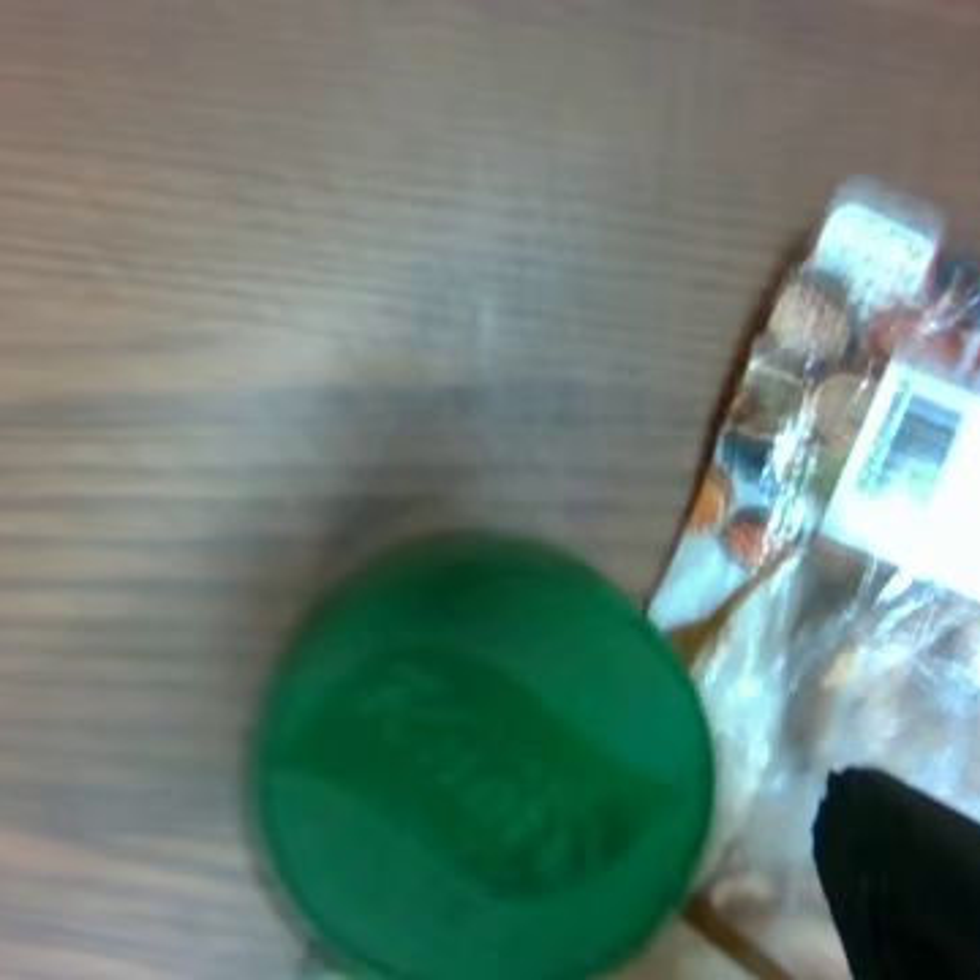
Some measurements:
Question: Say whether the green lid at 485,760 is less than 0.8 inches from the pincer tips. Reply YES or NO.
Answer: NO

